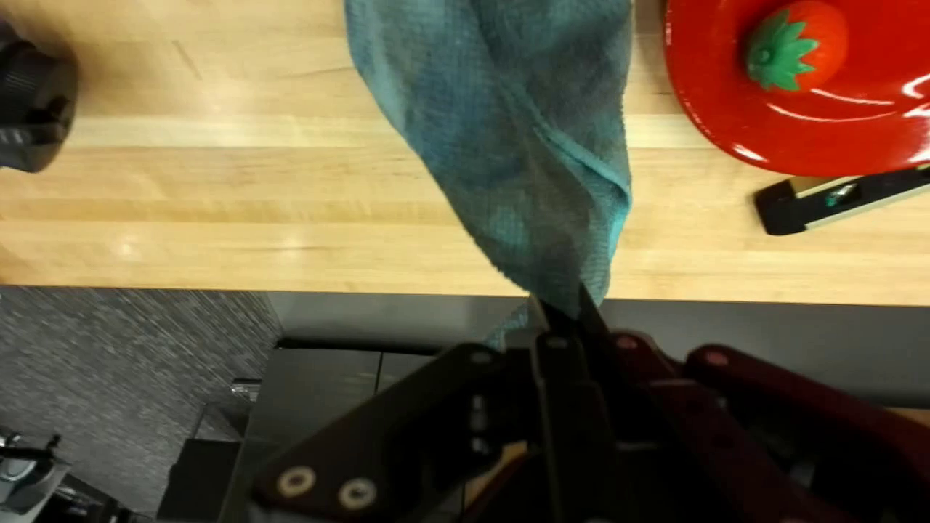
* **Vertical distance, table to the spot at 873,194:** 0.02 m
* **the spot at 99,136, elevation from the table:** 0.00 m
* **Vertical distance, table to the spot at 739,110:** 0.02 m
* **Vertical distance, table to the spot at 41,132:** 0.07 m
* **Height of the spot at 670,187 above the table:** 0.00 m
